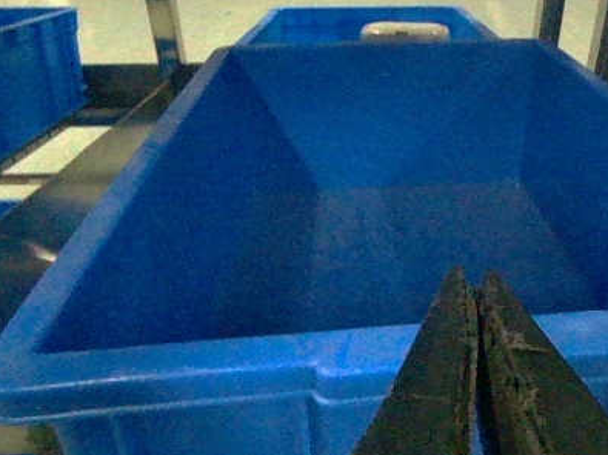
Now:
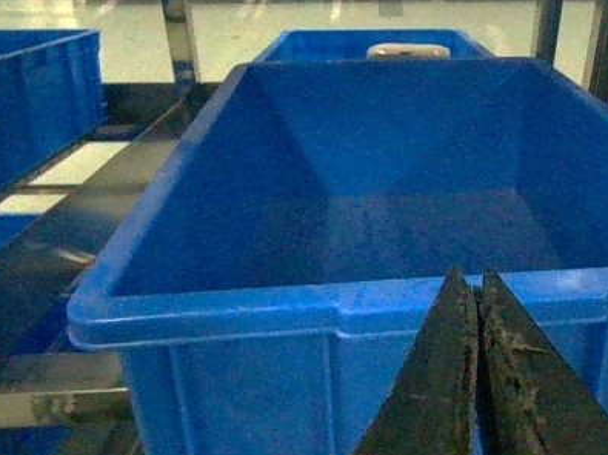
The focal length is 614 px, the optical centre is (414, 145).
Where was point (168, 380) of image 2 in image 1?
[112, 450]
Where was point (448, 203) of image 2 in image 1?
[448, 197]
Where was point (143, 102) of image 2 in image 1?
[126, 83]
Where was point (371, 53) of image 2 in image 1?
[365, 32]
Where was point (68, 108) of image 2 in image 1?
[43, 92]
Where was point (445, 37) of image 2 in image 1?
[444, 15]
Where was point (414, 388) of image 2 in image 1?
on the gripper
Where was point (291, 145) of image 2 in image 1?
[278, 135]
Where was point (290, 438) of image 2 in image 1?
out of view
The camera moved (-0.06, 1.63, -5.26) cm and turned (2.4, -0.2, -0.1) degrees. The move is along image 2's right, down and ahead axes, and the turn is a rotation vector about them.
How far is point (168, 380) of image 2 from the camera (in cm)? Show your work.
Same point in image 1: (112, 450)
Lens distortion: small
Without the rotation = (112, 450) rotated by (-2.4, 0.2, 0.1) degrees = (107, 482)
Disparity in y = 482 - 380 = 102 px
Pixels from centre = 482 - 145 = 337 px
Depth = (focal length * move down - pixels from centre * move ahead) / disparity = (614 * 1.63 - 337 * (-5.26)) / 102 = (1000.82 - (-1772.62)) / 102 = 2773.44 / 102 = 27.2 cm
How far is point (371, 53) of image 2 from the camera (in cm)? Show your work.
Same point in image 1: (365, 32)
Lens distortion: small
Without the rotation = (365, 32) rotated by (-2.4, 0.2, 0.1) degrees = (368, 58)
Disparity in y = 58 - 53 = 5 px, too small to triangulate
Depth ~ 97.1 cm
